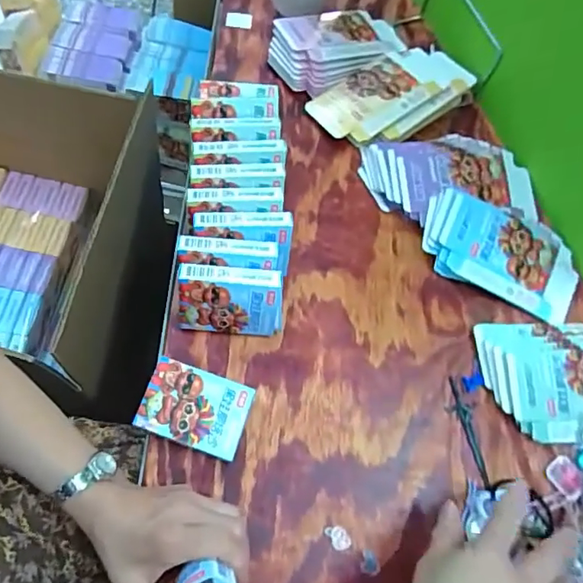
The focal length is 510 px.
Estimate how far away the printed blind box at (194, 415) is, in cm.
45.7
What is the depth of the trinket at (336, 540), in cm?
43.3
